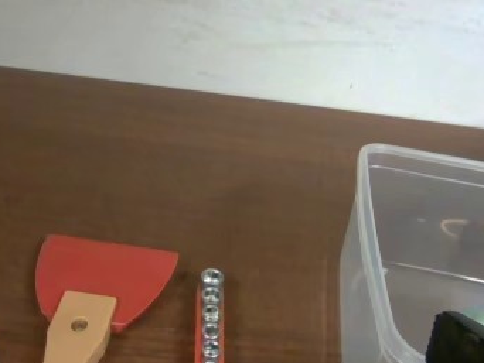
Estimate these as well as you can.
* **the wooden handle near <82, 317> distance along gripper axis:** 0.140 metres.
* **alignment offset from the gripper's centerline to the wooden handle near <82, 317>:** 0.079 metres to the left / 0.126 metres down.
